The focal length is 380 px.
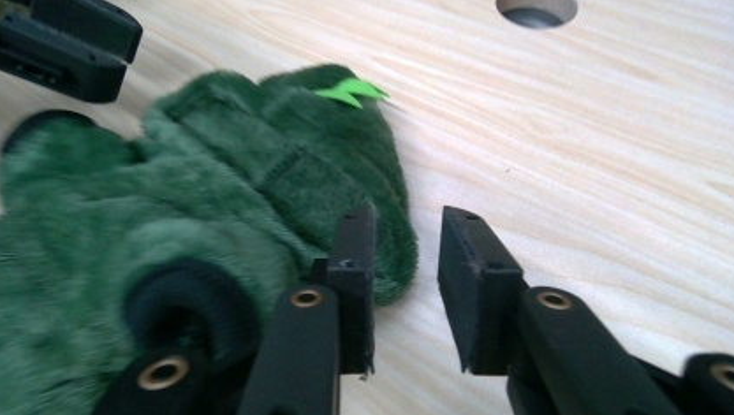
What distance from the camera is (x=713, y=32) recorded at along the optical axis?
8.49 inches

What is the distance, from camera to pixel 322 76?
17.6 centimetres

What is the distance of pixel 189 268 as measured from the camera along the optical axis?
0.104 meters

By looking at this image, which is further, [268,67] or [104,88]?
[268,67]

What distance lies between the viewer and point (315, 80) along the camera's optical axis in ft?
0.566

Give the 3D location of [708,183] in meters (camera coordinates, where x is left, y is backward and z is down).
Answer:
(-0.152, -0.168, -0.011)

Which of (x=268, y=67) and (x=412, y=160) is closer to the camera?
(x=412, y=160)

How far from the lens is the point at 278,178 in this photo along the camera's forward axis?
150mm

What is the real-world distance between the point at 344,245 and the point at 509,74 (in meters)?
0.176

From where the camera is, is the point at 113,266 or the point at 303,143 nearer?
the point at 113,266

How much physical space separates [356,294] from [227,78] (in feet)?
0.464

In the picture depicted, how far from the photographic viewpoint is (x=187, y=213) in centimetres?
14.2

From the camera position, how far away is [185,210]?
144 millimetres

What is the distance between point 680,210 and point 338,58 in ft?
0.618

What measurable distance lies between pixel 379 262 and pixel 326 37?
161mm

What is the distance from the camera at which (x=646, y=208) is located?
0.541ft

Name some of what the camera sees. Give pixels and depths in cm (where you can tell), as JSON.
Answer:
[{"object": "small bright green tag", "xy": [349, 92], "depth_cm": 16.8}, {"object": "garment", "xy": [199, 217]}]

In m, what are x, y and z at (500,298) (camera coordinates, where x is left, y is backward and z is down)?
(-0.026, -0.073, 0.017)
